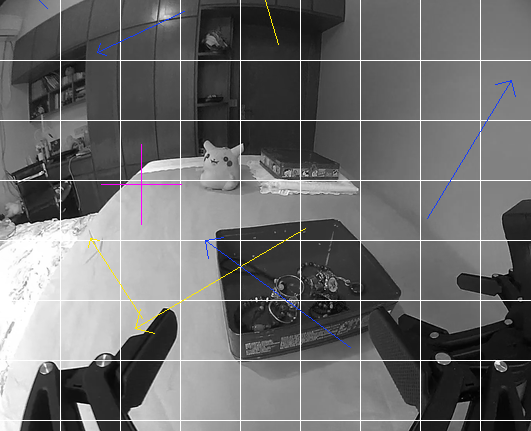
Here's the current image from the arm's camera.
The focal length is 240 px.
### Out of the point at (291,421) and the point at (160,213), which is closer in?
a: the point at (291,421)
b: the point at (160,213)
a

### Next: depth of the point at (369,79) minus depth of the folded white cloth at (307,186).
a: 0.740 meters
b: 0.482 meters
a

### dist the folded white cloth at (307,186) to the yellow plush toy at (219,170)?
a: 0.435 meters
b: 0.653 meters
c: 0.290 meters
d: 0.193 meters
c

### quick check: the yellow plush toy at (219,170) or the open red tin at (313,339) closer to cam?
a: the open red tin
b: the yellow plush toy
a

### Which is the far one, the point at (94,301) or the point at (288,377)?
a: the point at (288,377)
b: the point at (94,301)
b

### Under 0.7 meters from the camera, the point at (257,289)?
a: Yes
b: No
a

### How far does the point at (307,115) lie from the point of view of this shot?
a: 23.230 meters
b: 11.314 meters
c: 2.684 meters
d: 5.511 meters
c

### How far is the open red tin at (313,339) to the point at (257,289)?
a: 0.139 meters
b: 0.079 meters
a

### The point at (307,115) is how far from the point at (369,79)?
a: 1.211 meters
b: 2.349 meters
a

